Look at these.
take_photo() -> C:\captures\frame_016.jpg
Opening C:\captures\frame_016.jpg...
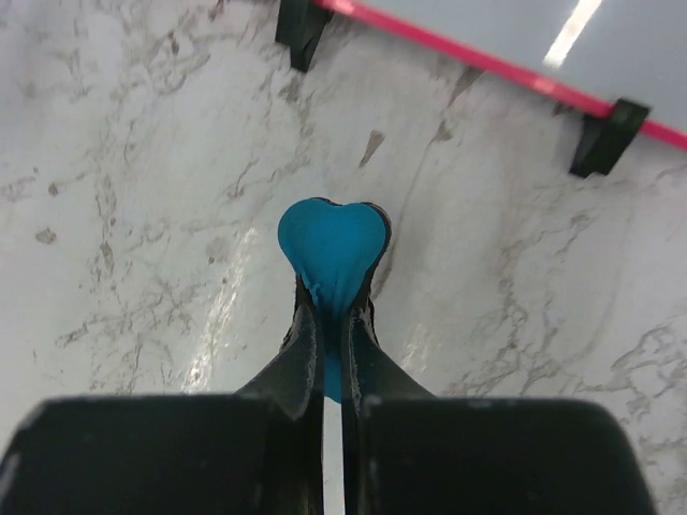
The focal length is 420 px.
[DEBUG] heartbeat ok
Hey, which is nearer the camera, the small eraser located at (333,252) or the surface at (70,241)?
the small eraser located at (333,252)
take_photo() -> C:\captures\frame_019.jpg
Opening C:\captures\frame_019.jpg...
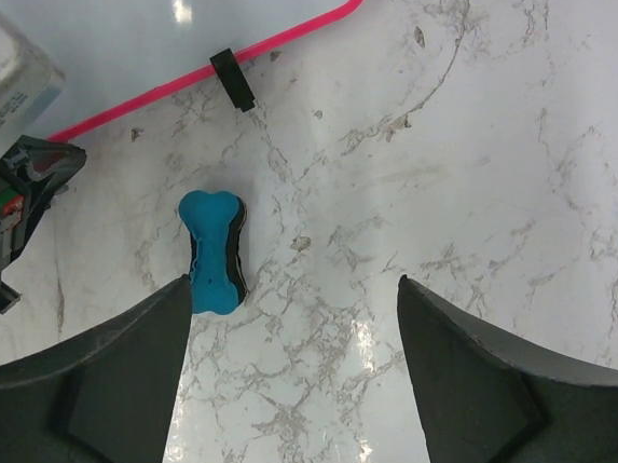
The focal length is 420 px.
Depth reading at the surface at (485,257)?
approximately 267 millimeters
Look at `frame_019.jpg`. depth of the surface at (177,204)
approximately 269 millimeters
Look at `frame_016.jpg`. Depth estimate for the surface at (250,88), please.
approximately 217 millimeters
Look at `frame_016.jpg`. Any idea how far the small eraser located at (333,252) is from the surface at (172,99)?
approximately 143 millimeters
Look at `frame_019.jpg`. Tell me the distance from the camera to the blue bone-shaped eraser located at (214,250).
approximately 248 millimeters
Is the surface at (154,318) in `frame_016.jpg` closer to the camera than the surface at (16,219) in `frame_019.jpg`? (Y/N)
N
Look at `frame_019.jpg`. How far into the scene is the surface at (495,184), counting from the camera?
approximately 267 millimeters
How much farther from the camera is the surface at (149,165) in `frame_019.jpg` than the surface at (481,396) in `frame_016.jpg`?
63 millimeters
